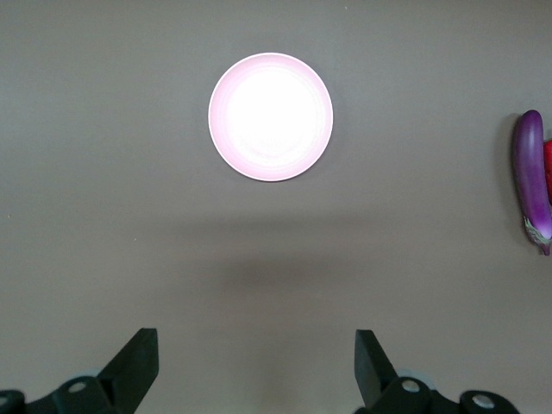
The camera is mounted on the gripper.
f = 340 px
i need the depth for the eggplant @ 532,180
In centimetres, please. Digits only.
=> 53.5
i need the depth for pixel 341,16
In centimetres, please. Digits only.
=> 52.3
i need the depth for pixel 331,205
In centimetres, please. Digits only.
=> 57.6
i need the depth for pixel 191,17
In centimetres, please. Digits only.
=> 52.4
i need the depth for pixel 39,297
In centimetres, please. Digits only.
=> 60.8
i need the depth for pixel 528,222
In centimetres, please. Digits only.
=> 56.5
